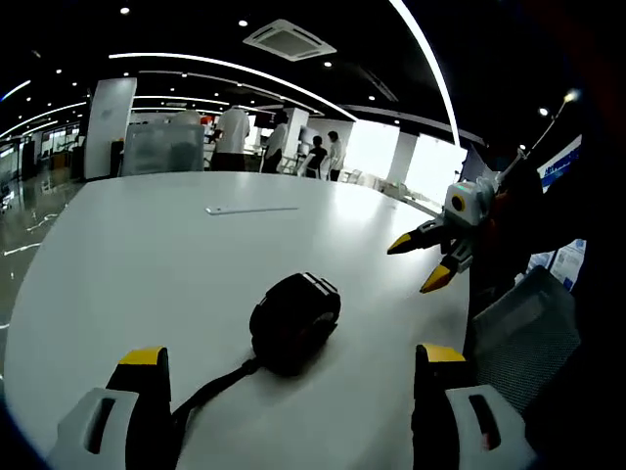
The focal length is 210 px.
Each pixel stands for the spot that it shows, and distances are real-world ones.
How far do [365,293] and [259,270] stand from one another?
16.9cm

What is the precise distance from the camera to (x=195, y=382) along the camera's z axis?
0.14 m

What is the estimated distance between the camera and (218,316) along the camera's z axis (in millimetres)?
213

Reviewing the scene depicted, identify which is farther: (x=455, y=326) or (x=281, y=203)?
(x=281, y=203)

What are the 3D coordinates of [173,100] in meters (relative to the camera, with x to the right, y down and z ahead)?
(-4.272, -4.807, 4.465)

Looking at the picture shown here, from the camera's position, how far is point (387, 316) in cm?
27.4

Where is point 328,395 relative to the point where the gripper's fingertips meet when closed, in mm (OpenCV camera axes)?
(19, 80, 43)

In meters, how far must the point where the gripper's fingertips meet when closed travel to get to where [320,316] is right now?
0.04

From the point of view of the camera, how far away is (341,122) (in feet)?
19.77

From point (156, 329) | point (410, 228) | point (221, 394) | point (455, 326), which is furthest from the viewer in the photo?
point (410, 228)

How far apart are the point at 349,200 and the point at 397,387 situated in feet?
2.71

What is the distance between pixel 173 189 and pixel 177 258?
0.41m

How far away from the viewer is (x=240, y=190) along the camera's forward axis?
66.2cm

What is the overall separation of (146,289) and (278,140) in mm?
3769

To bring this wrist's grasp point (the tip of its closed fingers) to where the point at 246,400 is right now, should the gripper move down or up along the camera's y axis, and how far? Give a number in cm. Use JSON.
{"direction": "down", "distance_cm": 7.3}

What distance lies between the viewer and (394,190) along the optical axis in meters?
4.92

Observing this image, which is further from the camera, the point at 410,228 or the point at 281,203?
the point at 410,228

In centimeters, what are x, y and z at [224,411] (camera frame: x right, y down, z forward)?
(-6.6, 13.6, 12.2)

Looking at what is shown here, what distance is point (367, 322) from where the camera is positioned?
0.26 meters

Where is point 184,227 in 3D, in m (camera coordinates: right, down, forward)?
(-0.240, -0.040, 0.364)

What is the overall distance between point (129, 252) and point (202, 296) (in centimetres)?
17.3

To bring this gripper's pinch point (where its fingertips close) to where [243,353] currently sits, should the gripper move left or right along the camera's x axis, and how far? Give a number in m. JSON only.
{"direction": "left", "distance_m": 0.064}

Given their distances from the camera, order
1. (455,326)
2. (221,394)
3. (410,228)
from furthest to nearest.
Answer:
(410,228) → (455,326) → (221,394)

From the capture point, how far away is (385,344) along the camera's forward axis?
0.743 feet

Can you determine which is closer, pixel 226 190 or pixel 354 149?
pixel 226 190

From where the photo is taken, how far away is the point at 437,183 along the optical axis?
4695 mm

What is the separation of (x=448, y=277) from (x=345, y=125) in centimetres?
718.1
